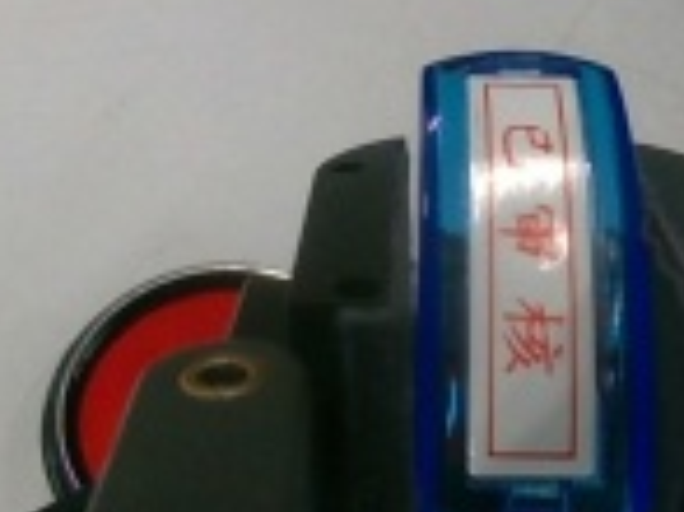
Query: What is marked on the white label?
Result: It has red Chinese characters inside a thin red rectangular border.
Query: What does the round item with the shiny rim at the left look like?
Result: A red ink pad
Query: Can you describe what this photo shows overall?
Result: A dark gripper is at a shiny, see-through blue stamp that has a white label with red writing on it. Behind the gripper on the left is a round container with a red inside, and everything is set against a plain pale surface.
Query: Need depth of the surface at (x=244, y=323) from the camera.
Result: 3.7 inches
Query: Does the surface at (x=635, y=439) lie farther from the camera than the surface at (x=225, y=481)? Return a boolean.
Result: True
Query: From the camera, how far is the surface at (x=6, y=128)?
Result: 10.0 inches
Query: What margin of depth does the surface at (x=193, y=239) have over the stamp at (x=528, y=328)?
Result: 5.6 inches
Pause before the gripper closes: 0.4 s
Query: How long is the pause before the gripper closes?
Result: The pause before the gripper closes is 0.4 s.
